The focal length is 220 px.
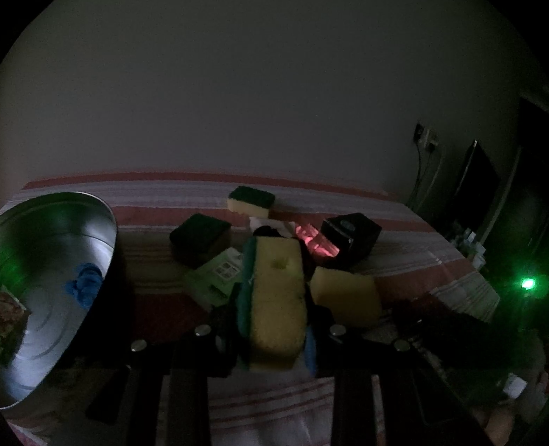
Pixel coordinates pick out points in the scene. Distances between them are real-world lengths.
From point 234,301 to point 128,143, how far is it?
50.9cm

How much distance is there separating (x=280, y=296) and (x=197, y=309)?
0.120 m

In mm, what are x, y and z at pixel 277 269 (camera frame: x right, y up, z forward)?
(2, -25, 113)

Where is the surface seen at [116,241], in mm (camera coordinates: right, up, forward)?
(-115, -12, 127)

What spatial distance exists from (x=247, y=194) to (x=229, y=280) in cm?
20.5

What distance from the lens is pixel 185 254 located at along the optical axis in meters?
0.219

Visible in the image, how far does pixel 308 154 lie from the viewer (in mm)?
598

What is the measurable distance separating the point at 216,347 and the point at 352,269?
25.2 centimetres

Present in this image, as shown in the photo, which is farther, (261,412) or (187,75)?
(187,75)

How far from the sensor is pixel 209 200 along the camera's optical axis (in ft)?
1.240

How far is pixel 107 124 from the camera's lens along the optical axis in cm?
36.0

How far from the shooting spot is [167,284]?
199 millimetres

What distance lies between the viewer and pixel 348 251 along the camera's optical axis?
0.241 m

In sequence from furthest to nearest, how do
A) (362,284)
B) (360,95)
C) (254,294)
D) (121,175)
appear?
(360,95)
(121,175)
(362,284)
(254,294)

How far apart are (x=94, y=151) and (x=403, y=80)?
95.7cm

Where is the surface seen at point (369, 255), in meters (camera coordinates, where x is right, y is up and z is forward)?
(0.155, -0.052, 0.328)

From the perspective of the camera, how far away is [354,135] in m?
0.610

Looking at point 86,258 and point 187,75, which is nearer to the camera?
point 86,258

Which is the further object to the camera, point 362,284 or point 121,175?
point 121,175

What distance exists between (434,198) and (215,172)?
118.6cm

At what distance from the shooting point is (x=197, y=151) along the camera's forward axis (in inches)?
19.42

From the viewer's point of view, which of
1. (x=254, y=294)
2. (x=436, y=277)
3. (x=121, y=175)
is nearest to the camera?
(x=254, y=294)

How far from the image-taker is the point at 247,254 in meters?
0.123
